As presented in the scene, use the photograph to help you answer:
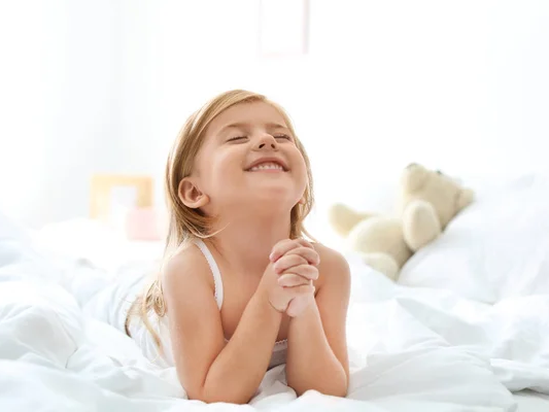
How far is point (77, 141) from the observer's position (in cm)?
366

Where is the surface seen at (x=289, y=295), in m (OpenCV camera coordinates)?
(0.02, 0.12, 0.91)

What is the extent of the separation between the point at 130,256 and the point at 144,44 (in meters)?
1.90

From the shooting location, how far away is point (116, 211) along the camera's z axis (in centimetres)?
301

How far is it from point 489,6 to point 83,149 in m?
2.22

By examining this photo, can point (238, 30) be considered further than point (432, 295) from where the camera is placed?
Yes

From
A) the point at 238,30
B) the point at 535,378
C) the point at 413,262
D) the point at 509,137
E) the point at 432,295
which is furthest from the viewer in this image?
the point at 238,30

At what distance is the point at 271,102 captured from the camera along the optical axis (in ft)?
3.68

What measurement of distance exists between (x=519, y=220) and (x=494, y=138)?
1.87 feet

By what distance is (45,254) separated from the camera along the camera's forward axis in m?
1.72

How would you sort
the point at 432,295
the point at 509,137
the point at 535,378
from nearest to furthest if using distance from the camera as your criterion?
the point at 535,378 → the point at 432,295 → the point at 509,137

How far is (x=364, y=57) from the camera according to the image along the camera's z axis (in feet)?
8.85

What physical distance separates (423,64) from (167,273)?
5.69 feet

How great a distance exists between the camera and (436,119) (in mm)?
2455

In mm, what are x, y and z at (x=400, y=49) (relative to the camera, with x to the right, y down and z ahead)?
(456, -567, 2571)

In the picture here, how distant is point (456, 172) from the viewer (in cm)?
239

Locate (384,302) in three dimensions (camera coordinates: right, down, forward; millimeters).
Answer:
(224, 196, 1440)

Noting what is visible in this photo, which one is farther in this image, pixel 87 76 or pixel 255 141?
pixel 87 76

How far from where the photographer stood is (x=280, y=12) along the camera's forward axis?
296 cm

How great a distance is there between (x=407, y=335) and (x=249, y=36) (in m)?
2.22

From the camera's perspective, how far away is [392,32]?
2596mm

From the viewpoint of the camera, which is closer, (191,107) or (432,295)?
(432,295)

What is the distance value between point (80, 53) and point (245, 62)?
1011mm
